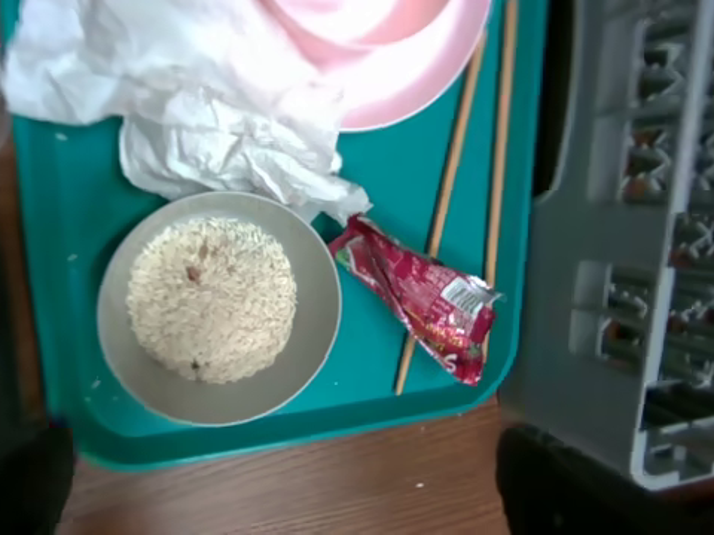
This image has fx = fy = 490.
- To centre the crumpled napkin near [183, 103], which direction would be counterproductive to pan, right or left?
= right
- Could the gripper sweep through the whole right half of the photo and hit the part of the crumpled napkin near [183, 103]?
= no
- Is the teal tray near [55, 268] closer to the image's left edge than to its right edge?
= yes
